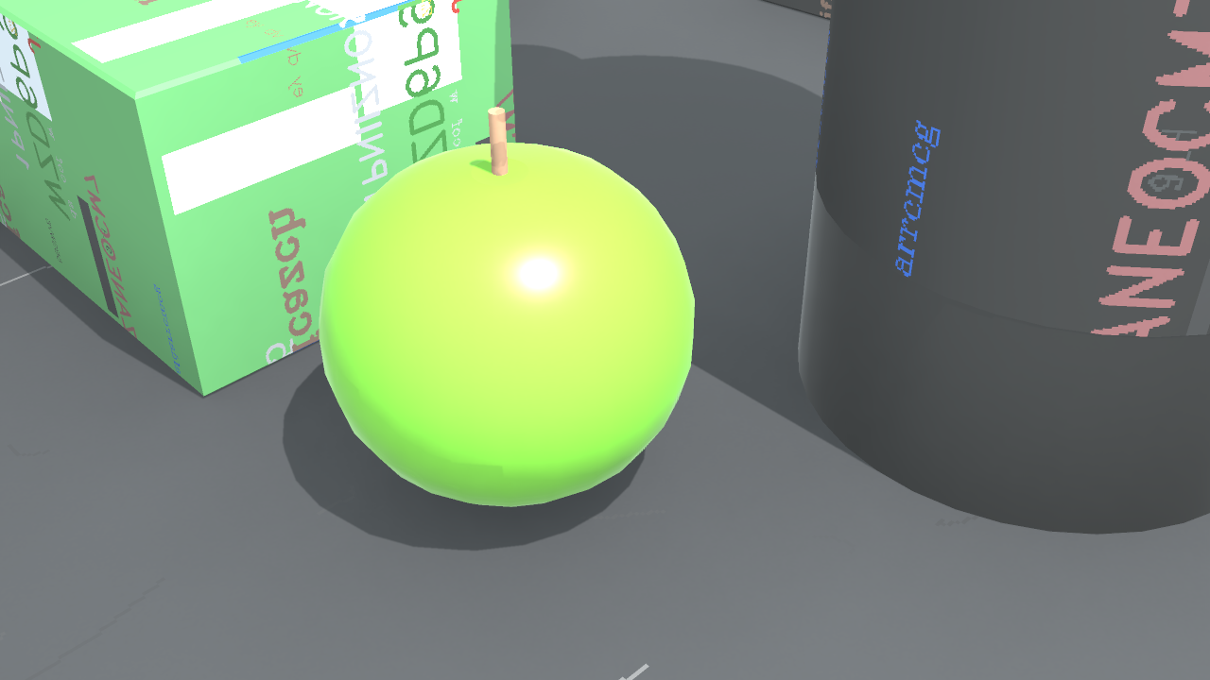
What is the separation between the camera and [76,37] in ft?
0.756

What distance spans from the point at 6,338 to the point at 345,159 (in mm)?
80

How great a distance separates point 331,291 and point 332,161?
0.049 m

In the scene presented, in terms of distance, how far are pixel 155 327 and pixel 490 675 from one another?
10.2 centimetres

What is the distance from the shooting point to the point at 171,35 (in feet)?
0.757

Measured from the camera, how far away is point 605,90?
1.163ft

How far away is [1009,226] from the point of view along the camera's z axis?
0.626 feet

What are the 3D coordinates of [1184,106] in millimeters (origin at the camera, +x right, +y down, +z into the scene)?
(76, -30, 173)

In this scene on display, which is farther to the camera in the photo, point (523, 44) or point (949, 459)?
point (523, 44)

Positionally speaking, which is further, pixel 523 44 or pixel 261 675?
pixel 523 44

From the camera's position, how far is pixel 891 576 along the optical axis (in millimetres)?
211

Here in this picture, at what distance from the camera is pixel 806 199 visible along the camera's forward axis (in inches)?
12.09

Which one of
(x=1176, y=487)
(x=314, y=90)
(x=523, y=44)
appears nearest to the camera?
(x=1176, y=487)

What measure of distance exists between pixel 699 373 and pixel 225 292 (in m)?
0.089

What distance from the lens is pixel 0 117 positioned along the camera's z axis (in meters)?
0.267

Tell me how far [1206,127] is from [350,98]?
143mm

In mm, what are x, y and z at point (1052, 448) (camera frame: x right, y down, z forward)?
(70, 17, 209)

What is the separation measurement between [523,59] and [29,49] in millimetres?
157

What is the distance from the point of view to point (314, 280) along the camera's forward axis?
25.5 cm

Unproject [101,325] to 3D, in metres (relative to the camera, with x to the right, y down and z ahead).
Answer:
(-0.101, -0.003, 0.268)

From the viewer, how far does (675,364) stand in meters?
0.205

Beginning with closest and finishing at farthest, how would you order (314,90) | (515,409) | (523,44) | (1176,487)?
(515,409), (1176,487), (314,90), (523,44)
